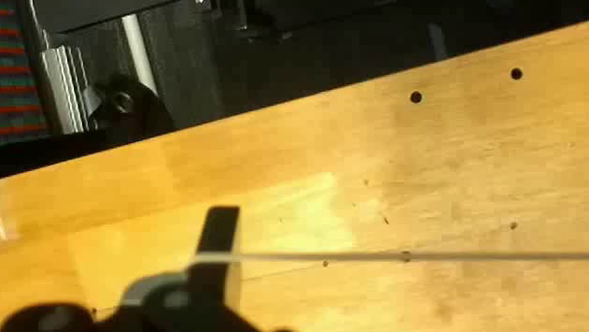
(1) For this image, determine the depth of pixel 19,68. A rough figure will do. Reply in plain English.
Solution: The depth is 1.19 m.
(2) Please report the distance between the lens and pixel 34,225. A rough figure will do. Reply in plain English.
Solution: Approximately 0.66 m.
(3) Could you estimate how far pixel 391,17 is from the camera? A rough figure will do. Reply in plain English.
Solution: Maybe 1.23 m.
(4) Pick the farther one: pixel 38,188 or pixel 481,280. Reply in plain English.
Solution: Pixel 38,188 is more distant.
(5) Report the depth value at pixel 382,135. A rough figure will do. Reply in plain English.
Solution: Approximately 0.57 m.
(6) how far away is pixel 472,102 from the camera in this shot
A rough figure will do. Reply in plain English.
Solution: Depth: 0.54 m.
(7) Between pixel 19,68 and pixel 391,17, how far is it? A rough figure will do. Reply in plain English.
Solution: About 0.66 m, straight-line.
